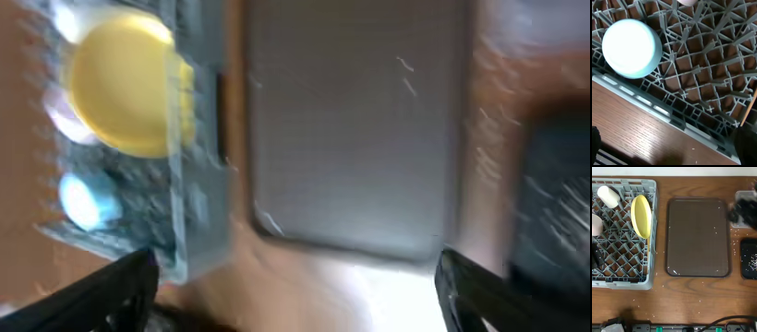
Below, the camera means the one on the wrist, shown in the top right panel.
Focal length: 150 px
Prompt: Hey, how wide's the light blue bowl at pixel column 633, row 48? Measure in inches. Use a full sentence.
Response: The real-world width of the light blue bowl at pixel column 633, row 48 is close to 4.4 in.

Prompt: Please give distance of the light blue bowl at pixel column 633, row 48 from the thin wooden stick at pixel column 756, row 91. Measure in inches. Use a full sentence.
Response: Between the light blue bowl at pixel column 633, row 48 and the thin wooden stick at pixel column 756, row 91, the distance is 11.1 in.

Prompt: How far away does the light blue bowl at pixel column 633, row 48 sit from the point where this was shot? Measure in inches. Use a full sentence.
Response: The depth at the light blue bowl at pixel column 633, row 48 is 10.5 in.

